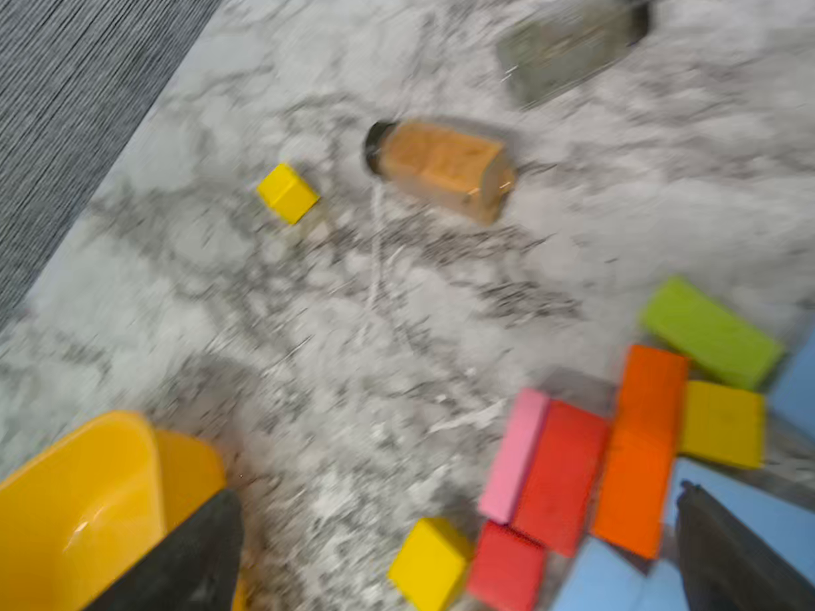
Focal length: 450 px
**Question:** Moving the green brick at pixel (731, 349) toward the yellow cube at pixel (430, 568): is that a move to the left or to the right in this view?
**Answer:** left

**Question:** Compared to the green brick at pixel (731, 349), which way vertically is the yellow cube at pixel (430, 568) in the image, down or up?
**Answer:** down

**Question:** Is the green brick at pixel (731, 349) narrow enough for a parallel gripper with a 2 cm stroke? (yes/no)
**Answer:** No

